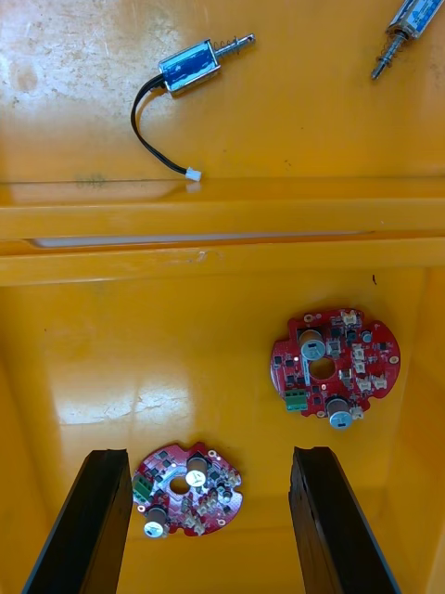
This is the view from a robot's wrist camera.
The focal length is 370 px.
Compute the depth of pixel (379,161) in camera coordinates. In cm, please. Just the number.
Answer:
22.3
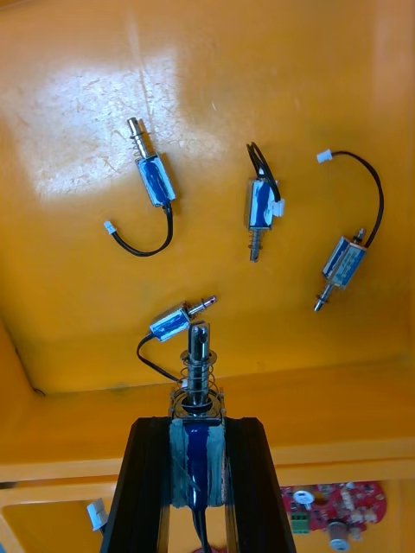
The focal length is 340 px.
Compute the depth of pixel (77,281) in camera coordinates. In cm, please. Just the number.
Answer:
24.9
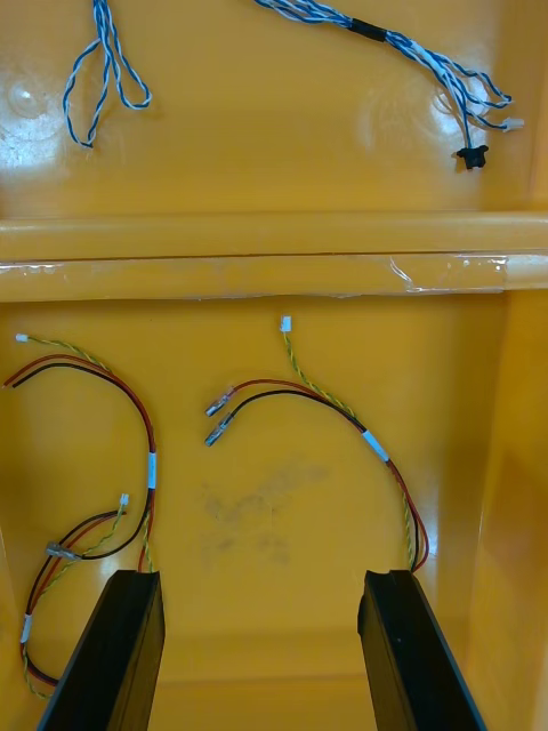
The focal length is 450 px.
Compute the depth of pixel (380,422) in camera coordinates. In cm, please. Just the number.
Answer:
26.6
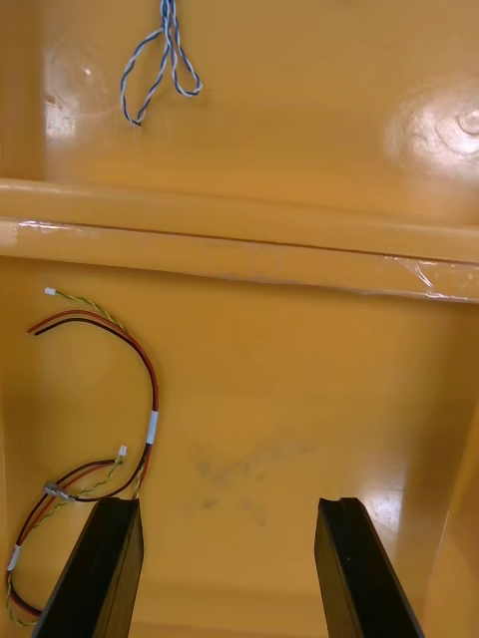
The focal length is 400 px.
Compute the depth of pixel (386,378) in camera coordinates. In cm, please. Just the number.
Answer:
24.5
